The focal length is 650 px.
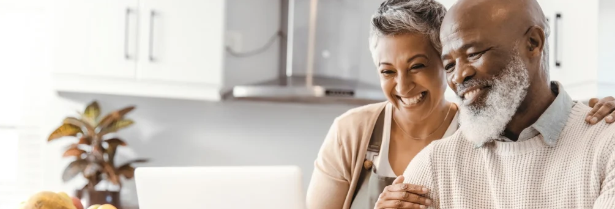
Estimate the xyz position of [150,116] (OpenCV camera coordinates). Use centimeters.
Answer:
(-79, 6, 331)

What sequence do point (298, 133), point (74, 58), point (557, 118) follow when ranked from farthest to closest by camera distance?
1. point (298, 133)
2. point (74, 58)
3. point (557, 118)

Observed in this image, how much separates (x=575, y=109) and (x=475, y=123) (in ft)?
0.61

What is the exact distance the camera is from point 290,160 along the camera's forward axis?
3.46 meters

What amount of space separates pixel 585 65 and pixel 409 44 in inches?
48.5

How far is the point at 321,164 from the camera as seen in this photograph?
6.32 feet

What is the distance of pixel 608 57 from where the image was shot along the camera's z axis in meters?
2.53

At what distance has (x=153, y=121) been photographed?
331 cm

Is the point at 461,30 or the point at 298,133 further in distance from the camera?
the point at 298,133

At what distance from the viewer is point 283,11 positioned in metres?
3.48

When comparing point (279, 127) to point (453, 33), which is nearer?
point (453, 33)

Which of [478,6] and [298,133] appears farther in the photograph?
[298,133]

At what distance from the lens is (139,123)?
330 cm

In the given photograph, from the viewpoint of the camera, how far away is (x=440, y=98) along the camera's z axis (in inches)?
71.4

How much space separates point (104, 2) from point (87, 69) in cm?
31

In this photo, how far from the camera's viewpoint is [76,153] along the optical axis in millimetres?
2934

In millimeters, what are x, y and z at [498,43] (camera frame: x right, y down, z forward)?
(345, -111, 1182)

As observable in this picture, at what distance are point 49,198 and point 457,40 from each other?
840mm

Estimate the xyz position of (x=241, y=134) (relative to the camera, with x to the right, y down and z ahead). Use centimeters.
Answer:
(-34, 15, 341)

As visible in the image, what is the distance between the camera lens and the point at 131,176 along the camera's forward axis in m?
3.02

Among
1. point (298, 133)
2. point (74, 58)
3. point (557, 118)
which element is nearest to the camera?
point (557, 118)

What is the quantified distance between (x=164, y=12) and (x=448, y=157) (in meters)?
1.99

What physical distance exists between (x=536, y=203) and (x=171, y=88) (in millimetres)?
2152
